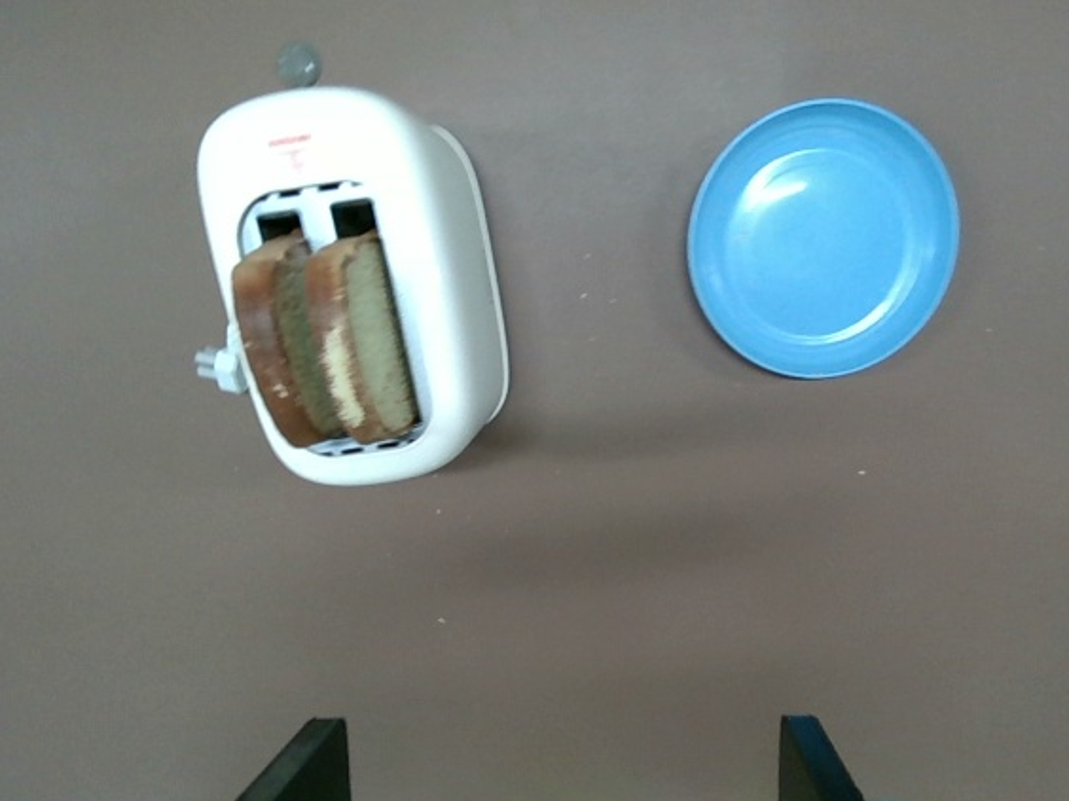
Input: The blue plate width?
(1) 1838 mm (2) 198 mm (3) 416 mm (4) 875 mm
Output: (2) 198 mm
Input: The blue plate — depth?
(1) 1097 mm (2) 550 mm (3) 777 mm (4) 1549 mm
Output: (2) 550 mm
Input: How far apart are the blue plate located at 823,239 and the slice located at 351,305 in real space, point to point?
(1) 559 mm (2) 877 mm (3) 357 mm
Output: (3) 357 mm
